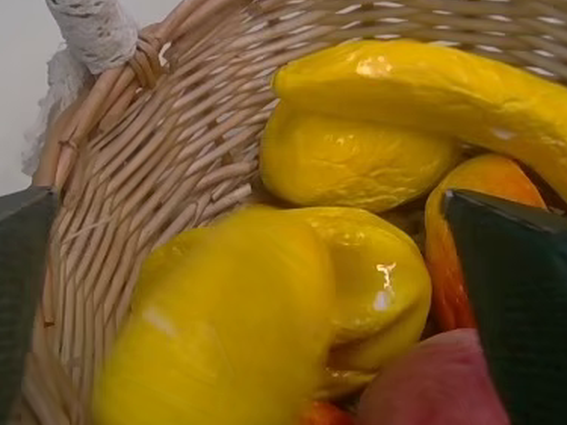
**Pixel (487, 282) — depth? I need it in centimetres. Answer in JSON.**
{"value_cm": 9.4}

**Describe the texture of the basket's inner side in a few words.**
Woven wicker strands

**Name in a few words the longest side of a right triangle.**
The hypotenuse

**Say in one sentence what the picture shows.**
A wicker basket holds shiny yellow, orange-red and pink fruit, with two dark gripper fingers at the sides of the view.

**How much distance separates the camera from the long yellow fruit located at (486, 114)? I need it in centimetres. Answer in JSON.**
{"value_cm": 19.2}

**Looking at this photo, would you say pixel (295, 102) is nearer to the camera than the yellow lemon located at (230, 357)? Answer in JSON.**
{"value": false}

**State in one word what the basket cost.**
Unknown

